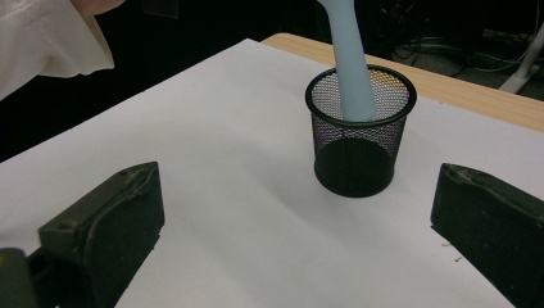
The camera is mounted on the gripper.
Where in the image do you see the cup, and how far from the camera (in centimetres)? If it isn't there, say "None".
358,137, 22.0 centimetres

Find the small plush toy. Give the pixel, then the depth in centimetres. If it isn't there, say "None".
None

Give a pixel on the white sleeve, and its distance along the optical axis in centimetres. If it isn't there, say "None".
44,39, 14.9 centimetres

